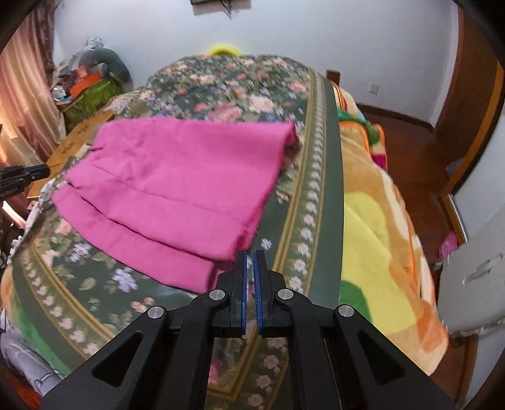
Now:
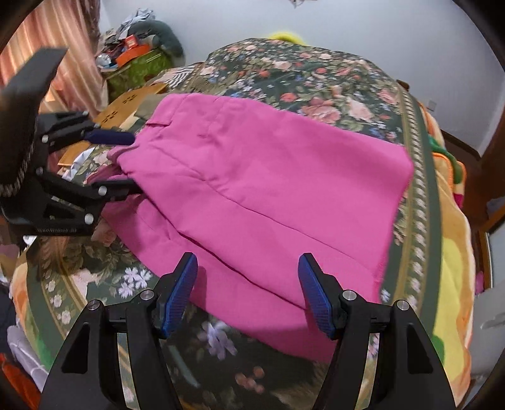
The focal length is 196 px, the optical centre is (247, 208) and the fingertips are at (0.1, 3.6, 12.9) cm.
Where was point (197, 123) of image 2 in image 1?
[122, 142]
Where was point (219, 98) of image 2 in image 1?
[137, 120]
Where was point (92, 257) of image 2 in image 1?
[55, 243]
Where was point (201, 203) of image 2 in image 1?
[120, 197]
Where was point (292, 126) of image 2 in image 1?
[189, 130]
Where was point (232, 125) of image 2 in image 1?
[146, 139]
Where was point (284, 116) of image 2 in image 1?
[183, 123]
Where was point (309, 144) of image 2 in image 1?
[201, 140]
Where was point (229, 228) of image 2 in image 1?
[135, 207]
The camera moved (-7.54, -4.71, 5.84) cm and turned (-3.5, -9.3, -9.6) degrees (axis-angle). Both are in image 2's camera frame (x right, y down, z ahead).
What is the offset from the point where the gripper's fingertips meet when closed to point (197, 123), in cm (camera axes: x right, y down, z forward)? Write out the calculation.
Match in image 1: (122, 142)
Lens distortion: too large to triangulate
Depth by eye: about 21.7 cm
Right of the camera: about -6.0 cm
Down from the camera: about -10.4 cm
Offset = (right, down, depth) - fingertips = (-6.0, -10.4, 21.7) - (0.1, 3.6, 12.9) = (-6.1, -14.0, 8.8) cm
Would the fingertips close on that exact spot? no
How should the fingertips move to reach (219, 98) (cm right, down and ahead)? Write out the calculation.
Match in image 1: (137, 120)
Lens distortion: too large to triangulate
Depth by eye: about 22.0 cm
Right of the camera: about -3.5 cm
Down from the camera: about -14.1 cm
Offset = (right, down, depth) - fingertips = (-3.5, -14.1, 22.0) - (0.1, 3.6, 12.9) = (-3.6, -17.7, 9.1) cm
Would the fingertips close on that exact spot? no
